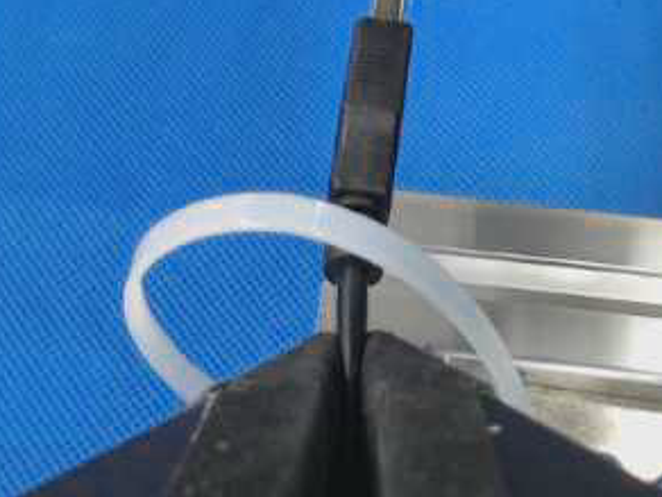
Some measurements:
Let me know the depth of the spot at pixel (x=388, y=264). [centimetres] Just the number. 16.1
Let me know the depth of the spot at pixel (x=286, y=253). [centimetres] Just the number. 23.7
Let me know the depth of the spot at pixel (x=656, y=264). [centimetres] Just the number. 19.8
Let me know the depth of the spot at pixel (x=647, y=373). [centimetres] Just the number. 19.0
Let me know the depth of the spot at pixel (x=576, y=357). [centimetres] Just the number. 19.2
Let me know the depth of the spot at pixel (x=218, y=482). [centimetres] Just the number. 10.3
